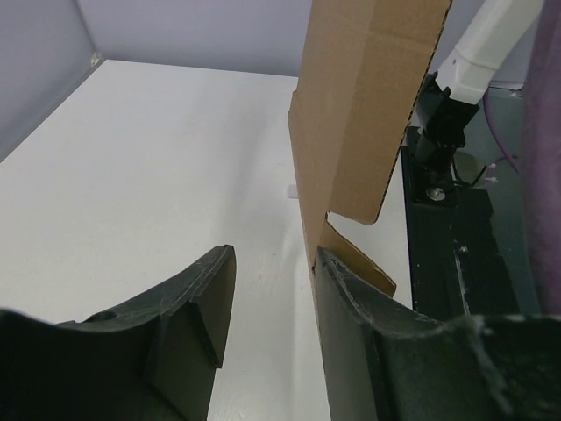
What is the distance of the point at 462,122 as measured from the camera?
19.90 inches

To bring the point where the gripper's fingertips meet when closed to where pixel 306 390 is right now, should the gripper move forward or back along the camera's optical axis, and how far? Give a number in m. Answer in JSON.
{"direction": "forward", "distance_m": 0.227}

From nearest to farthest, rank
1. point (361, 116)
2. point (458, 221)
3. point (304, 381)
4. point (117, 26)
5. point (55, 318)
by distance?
point (361, 116) → point (304, 381) → point (55, 318) → point (458, 221) → point (117, 26)

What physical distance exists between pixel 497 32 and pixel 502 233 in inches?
11.04

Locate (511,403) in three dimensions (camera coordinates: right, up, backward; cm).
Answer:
(2.0, -1.6, -2.9)

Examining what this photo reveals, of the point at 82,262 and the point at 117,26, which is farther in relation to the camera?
the point at 117,26

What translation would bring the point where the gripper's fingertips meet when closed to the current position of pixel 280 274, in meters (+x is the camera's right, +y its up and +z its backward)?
(-0.001, -0.066, -0.319)

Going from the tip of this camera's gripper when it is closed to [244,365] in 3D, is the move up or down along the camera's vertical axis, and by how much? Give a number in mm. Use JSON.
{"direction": "down", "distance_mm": 158}

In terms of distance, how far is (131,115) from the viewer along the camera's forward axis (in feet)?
2.267

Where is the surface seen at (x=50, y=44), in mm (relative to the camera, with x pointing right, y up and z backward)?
(-501, 363, -727)

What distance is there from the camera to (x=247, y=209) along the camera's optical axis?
54.0 centimetres

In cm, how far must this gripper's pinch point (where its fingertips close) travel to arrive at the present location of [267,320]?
30.1

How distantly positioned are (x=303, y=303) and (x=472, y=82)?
37.6 centimetres

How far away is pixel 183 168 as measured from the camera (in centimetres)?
59.5

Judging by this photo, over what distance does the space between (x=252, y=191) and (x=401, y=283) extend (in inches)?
10.54

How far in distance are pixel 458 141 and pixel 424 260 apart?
0.197 m

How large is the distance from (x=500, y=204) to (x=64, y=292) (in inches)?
25.89

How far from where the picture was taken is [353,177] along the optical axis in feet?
0.401

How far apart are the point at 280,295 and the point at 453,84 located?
372 millimetres

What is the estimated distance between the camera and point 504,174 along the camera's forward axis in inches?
23.53

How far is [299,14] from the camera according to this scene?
2.382ft

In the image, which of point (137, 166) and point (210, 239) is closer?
point (210, 239)

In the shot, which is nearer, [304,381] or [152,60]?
[304,381]

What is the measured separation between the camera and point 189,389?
0.082 metres

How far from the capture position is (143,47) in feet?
2.766

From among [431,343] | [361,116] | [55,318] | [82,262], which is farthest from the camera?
[82,262]

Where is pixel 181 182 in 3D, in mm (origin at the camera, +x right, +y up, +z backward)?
(-173, 52, -574)
